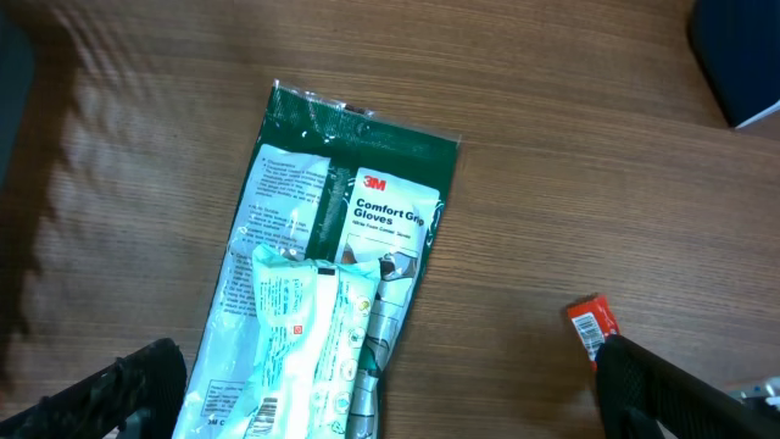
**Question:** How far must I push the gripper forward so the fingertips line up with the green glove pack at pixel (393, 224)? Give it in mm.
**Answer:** 170 millimetres.

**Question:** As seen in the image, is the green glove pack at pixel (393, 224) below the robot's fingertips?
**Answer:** No.

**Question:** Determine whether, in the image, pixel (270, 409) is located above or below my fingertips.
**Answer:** Below.

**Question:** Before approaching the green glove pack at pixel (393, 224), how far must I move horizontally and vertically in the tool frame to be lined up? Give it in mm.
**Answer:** 2 millimetres to the right, 49 millimetres down.

